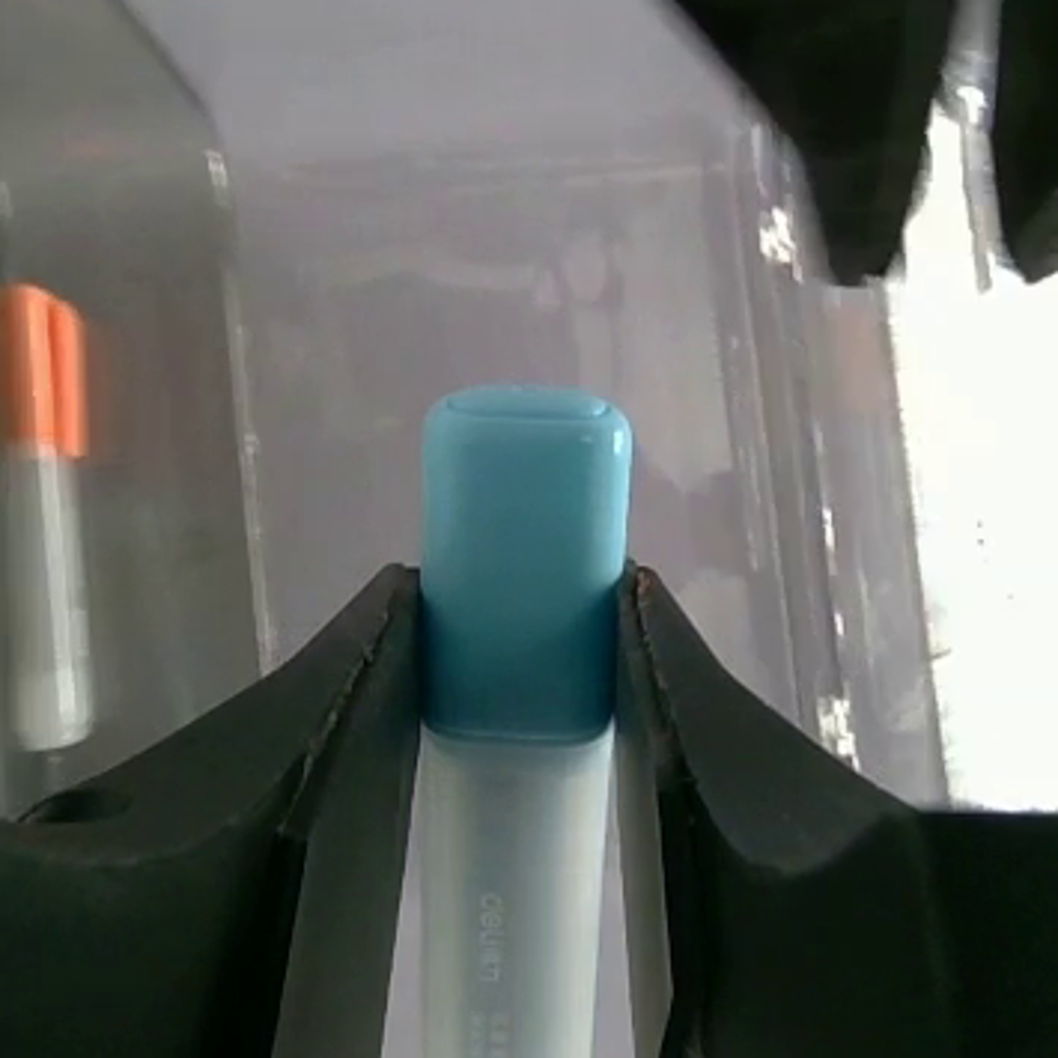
the light-blue cap at pixel x=523, y=529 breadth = 2.3 cm
the light-blue cap at pixel x=523, y=529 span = 4.1 cm
the orange-capped marker at pixel x=49, y=511 camera distance = 30.5 cm
